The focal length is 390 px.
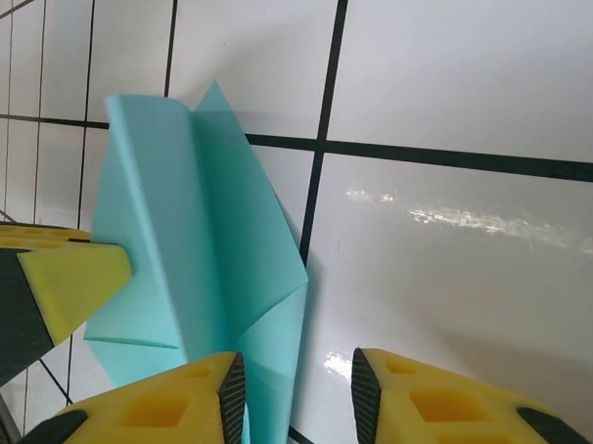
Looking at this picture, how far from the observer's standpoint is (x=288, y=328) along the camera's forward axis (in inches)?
5.21

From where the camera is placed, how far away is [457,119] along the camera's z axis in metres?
0.099

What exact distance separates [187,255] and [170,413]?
0.079 meters

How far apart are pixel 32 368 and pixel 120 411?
359 mm

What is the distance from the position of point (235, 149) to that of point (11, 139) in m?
0.347

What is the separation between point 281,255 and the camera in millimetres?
137

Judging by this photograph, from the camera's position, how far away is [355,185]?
0.390 ft

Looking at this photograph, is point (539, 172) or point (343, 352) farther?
point (343, 352)

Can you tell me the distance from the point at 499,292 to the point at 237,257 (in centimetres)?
9.3

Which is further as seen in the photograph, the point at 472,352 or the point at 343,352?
the point at 343,352

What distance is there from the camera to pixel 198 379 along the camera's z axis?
74mm

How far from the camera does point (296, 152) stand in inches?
5.28

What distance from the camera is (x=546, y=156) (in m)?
0.086

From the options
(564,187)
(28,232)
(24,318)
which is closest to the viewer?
(564,187)

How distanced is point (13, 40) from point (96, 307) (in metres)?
0.364

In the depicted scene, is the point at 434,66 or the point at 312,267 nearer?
the point at 434,66

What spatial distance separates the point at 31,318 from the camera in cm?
13.0

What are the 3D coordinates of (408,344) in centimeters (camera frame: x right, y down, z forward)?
(3.1, 3.4, 10.8)

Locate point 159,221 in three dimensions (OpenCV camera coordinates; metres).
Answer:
(-0.049, 0.000, 0.136)

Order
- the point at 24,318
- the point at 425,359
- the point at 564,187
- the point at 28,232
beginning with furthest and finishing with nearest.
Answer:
the point at 28,232 → the point at 24,318 → the point at 425,359 → the point at 564,187

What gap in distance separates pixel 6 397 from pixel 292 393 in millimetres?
429

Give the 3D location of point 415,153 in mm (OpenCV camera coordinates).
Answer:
(32, -19, 106)

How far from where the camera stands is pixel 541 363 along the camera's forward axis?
0.285 ft
